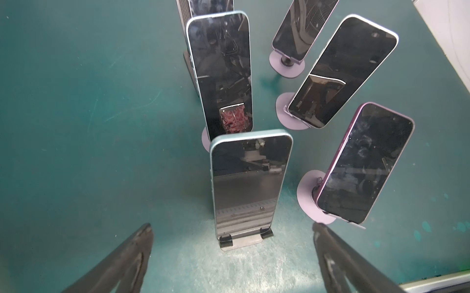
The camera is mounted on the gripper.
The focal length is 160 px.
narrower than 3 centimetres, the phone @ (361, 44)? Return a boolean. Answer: false
